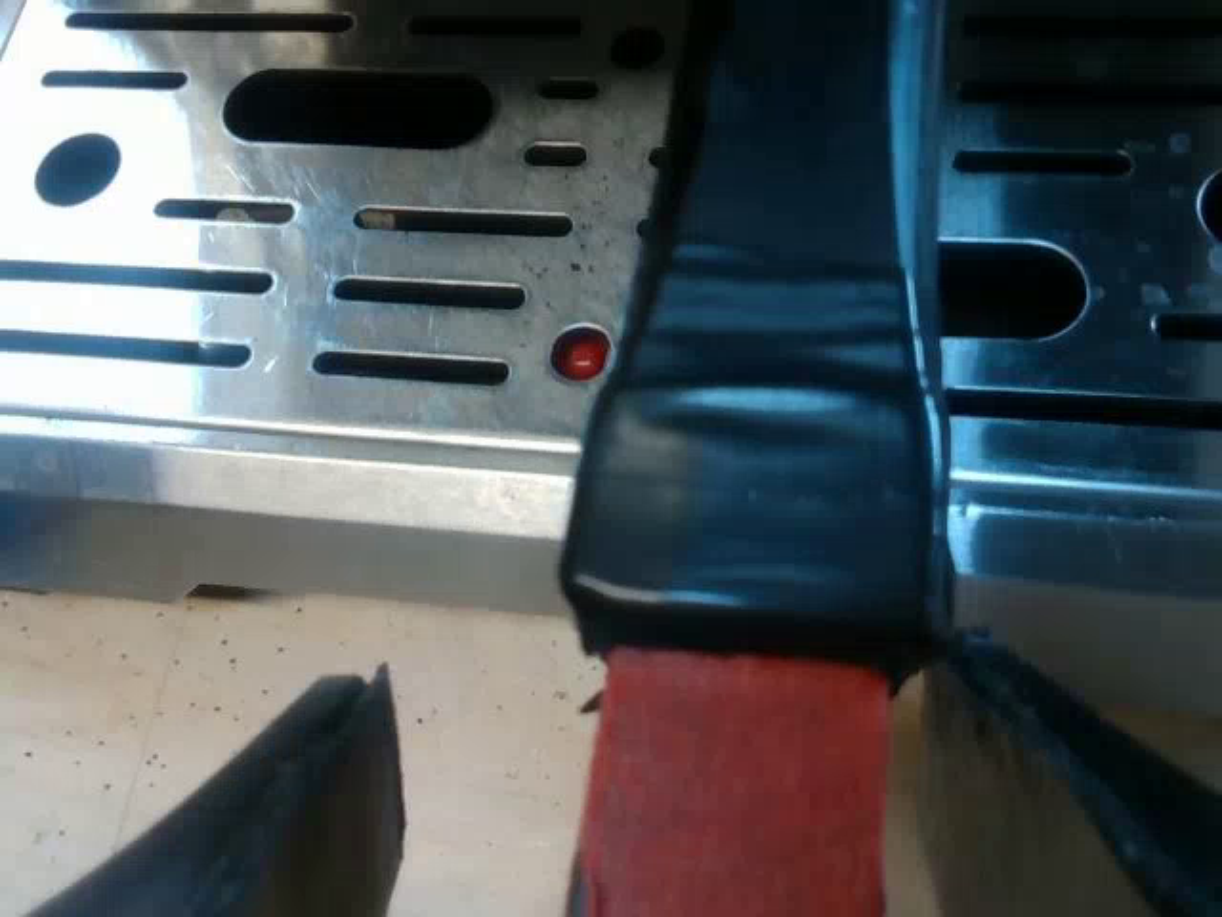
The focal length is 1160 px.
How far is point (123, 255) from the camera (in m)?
0.234
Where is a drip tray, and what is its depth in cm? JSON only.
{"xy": [287, 230], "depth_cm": 23.1}
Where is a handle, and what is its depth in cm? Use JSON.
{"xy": [774, 383], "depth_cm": 8.6}
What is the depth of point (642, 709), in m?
0.079
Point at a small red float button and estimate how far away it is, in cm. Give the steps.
Pixel: (579, 354)
Endpoints: (581, 323), (581, 383)
Size in pixels = 383 - 323 = 60 px
Real size ≈ 1.1 cm
Depth = focal length * real size / size in pixels = 1160 * 1.1 / 60 = 21.3 cm
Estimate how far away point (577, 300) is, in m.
0.214
